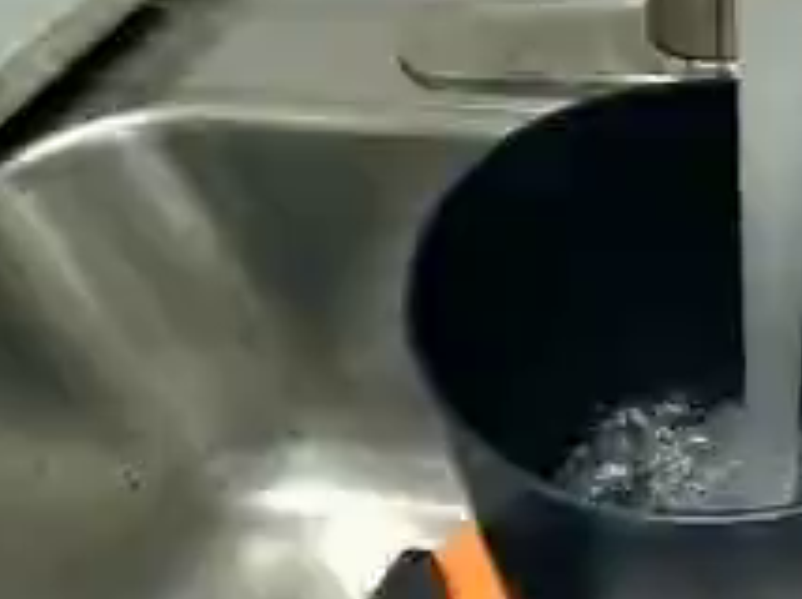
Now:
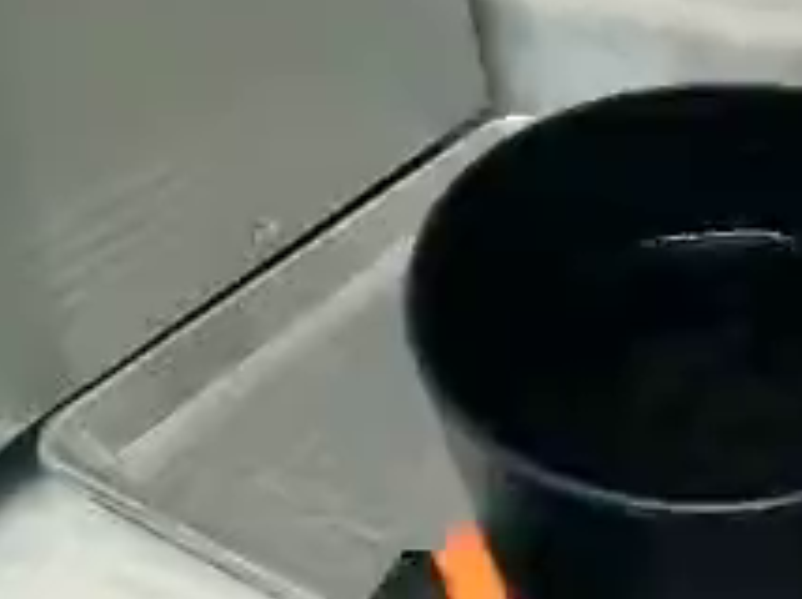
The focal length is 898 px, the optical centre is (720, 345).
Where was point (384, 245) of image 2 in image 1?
out of view
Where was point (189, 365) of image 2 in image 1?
out of view
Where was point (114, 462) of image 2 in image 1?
out of view
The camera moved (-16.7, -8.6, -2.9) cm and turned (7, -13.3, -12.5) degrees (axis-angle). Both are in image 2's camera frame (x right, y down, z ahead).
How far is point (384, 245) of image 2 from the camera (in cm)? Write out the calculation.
Same point in image 1: out of view, so can't triangulate
Depth: about 48.8 cm
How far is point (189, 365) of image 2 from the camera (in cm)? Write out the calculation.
Same point in image 1: out of view, so can't triangulate
Depth: about 40.6 cm
